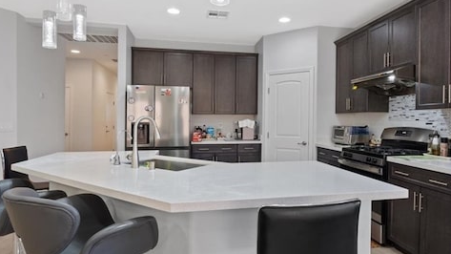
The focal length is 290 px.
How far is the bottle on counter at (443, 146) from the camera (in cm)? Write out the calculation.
Opposite edges: (444, 137), (443, 156)
Physical size: about 18.4 cm
Size in the image = sqrt((444 - 443)^2 + (156 - 137)^2) = 19 px
Distance from the camera = focal length * physical size / size in the image = 290 * 18.4 / 19 = 280.8 cm
